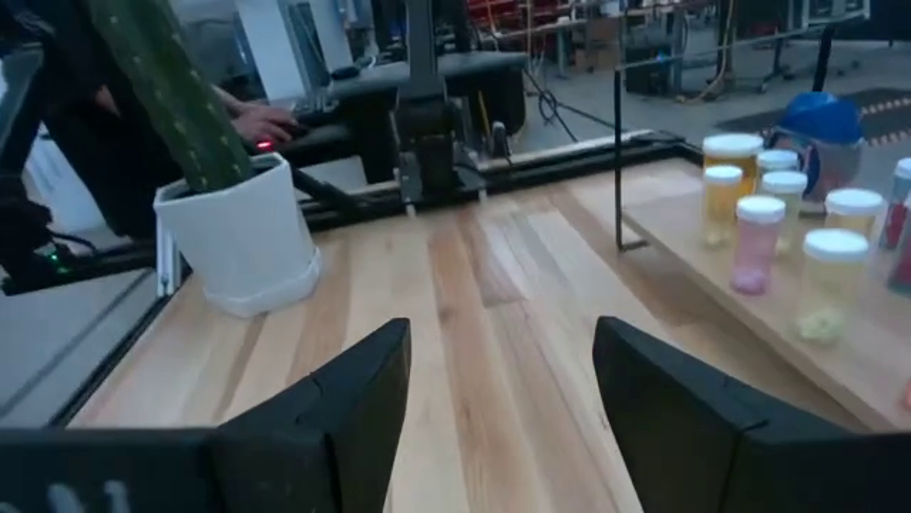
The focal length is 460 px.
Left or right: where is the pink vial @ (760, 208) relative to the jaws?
Right.
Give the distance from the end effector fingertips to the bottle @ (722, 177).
About 31.1cm.
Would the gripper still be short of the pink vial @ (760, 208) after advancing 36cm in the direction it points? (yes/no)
No.
